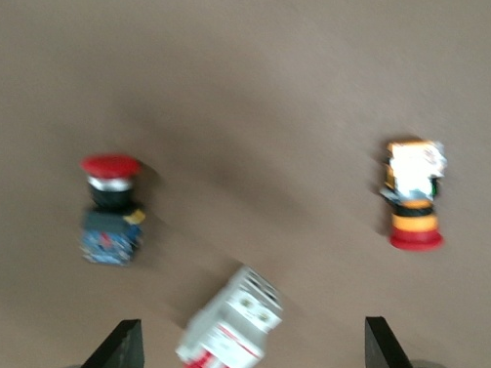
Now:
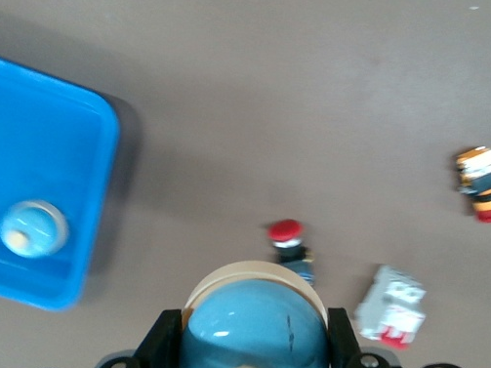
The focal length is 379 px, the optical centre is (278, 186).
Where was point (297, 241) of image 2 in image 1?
[122, 186]
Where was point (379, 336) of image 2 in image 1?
[190, 363]
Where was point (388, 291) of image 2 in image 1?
[231, 302]
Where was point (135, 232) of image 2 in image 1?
out of view
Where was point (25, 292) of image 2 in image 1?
out of view
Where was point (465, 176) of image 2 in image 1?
[390, 172]
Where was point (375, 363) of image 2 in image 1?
on the gripper
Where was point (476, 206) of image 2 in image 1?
[394, 220]
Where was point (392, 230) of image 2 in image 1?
[272, 221]
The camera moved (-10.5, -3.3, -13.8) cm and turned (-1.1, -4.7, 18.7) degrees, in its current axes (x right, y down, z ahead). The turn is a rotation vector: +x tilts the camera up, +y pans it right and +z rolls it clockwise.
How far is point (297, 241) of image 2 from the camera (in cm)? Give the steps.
Match in image 1: (122, 186)
Lens distortion: small
Without the rotation = (122, 186) rotated by (1.1, 4.7, -18.7) degrees = (164, 223)
Parallax in x = 164 - 297 = -133 px
Pixels from centre = 164 - 278 = -114 px
Depth = (focal length · move right - pixels from centre · move ahead) / parallax = (379 · (-10.5) - (-114) · (-13.8)) / (-133) = (-3979.5 - 1573.2) / (-133) = -5552.7 / (-133) = 41.7 cm
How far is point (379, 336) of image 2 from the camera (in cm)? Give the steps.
Match in image 1: (190, 363)
Lens distortion: small
Without the rotation = (190, 363) rotated by (1.1, 4.7, -18.7) degrees = (281, 366)
Parallax in x = 281 - 379 = -98 px
Pixels from centre = 281 - 278 = 3 px
Depth = (focal length · move right - pixels from centre · move ahead) / parallax = (379 · (-10.5) - 3 · (-13.8)) / (-98) = (-3979.5 - (-41.4)) / (-98) = -3938.1 / (-98) = 40.2 cm
